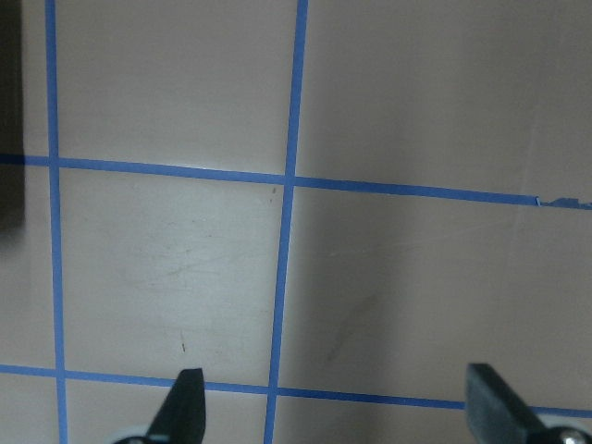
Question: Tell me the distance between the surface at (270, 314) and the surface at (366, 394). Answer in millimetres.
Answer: 143

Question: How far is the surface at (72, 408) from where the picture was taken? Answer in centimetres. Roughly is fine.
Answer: 48

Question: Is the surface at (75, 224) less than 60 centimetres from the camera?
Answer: Yes.

